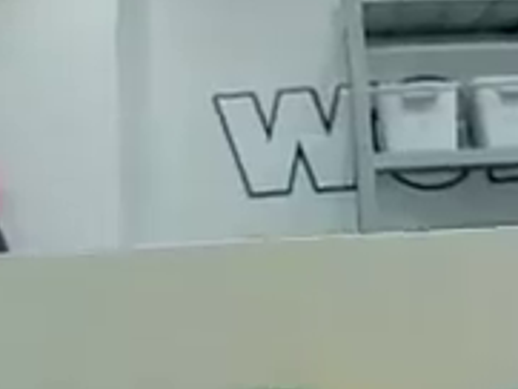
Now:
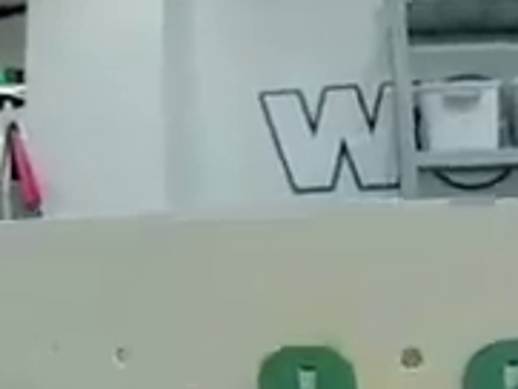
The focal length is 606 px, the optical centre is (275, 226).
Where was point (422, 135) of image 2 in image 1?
[379, 137]
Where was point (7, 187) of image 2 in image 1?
out of view
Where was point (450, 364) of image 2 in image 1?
out of view
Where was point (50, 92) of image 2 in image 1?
[3, 98]
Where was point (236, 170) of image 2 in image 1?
[191, 174]
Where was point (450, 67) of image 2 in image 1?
[407, 68]
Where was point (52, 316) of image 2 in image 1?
out of view
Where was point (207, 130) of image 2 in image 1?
[162, 134]
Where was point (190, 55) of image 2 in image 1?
[144, 59]
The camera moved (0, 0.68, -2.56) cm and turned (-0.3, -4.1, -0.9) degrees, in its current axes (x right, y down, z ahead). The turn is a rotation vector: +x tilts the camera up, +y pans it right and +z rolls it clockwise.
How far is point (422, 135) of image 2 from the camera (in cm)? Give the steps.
Match in image 1: (379, 137)
Lens distortion: small
With the camera's turn undone = (379, 137) rotated by (0.3, 4.1, 0.9) degrees = (426, 134)
Disparity in x = 426 - 422 = 4 px, too small to triangulate
Depth ≈ 199.8 cm
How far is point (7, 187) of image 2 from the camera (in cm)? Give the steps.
Match in image 1: out of view, so can't triangulate
Depth ≈ 239.3 cm
